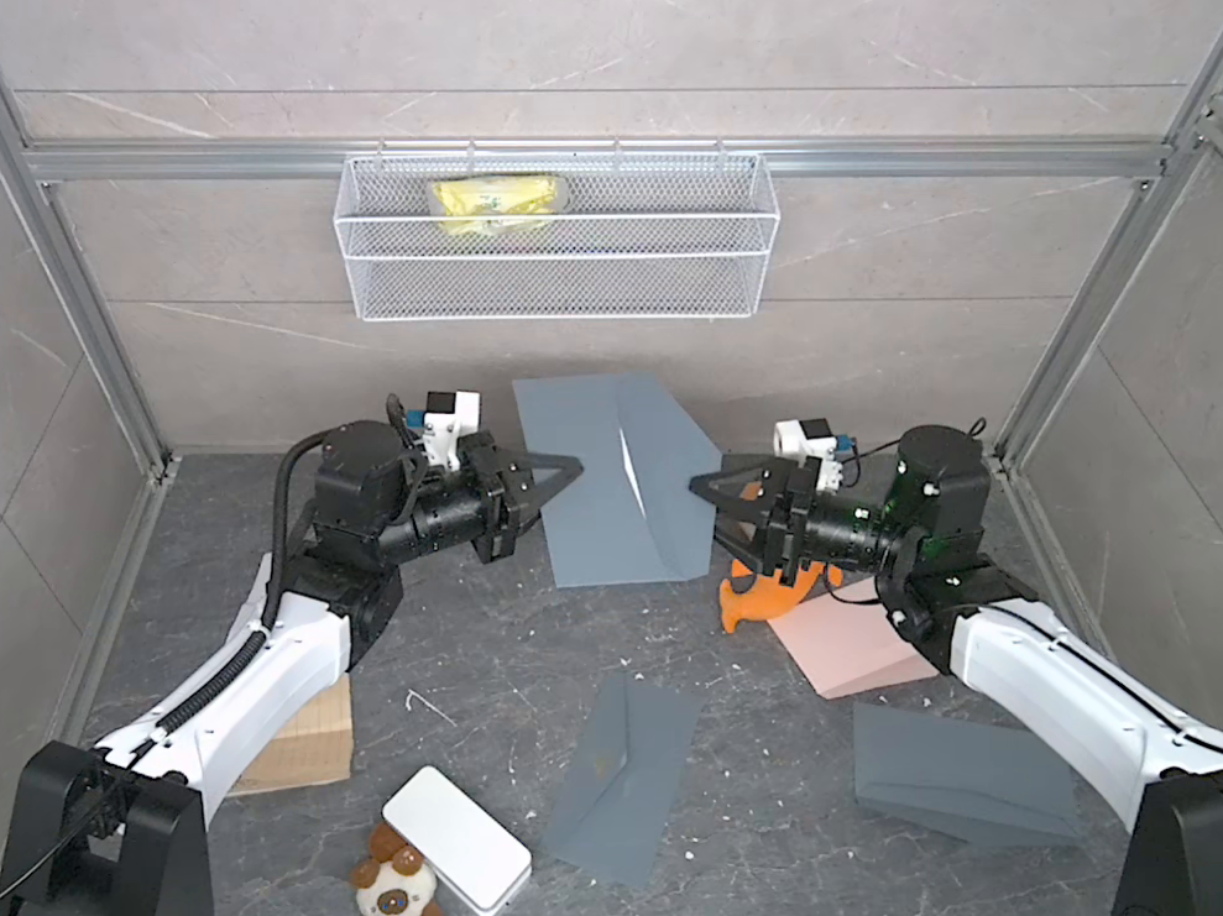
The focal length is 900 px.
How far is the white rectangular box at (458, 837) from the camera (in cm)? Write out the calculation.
True size ~ 15.5 cm
Opposite edges: (399, 779), (516, 895)
Size in the image = sqrt((516 - 399)**2 + (895 - 779)**2) = 165 px
Depth = focal length * true size / size in the image = 900 * 15.5 / 165 = 84.5 cm
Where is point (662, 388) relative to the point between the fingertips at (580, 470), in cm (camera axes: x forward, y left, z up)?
4.8, -7.6, 7.6
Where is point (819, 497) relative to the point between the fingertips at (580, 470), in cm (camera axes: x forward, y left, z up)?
-3.1, -19.2, -2.4
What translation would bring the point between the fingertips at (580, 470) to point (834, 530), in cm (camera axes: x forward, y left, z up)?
-4.7, -19.9, -5.1
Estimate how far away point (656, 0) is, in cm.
83.1
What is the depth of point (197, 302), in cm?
108.7
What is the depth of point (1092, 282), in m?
1.059
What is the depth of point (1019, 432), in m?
1.224
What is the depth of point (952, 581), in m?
0.652
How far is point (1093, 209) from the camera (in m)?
1.005
